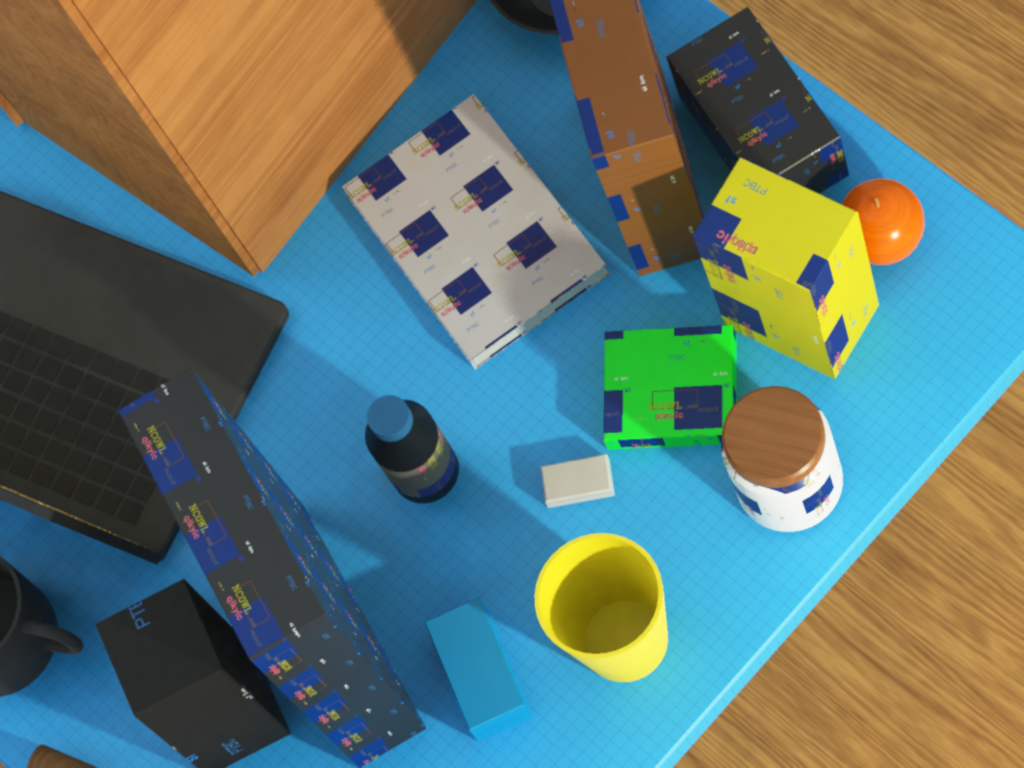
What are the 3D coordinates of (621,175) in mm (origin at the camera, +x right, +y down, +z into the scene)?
(75, -143, 2137)

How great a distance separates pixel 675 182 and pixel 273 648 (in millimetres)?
459

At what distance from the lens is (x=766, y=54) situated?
7.427ft

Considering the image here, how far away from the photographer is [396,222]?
7.645ft

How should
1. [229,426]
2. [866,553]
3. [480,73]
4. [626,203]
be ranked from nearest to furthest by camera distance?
[229,426]
[626,203]
[480,73]
[866,553]

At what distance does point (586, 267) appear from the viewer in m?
2.287

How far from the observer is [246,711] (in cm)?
214.8

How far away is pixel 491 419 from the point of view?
89.75 inches

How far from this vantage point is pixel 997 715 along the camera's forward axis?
2.840 m

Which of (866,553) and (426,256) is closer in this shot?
(426,256)

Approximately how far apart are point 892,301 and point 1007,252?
0.294 feet

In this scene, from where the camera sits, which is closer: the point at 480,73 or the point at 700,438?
the point at 700,438

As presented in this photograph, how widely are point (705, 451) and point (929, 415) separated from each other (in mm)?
162

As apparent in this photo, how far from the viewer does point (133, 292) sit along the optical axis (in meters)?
2.360

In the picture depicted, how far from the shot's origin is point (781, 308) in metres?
2.154

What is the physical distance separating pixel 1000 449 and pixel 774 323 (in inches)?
31.04

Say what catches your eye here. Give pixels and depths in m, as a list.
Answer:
- box (668, 386): 2.238 m

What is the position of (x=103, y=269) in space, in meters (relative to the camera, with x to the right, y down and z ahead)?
(-0.311, -0.087, 2.371)
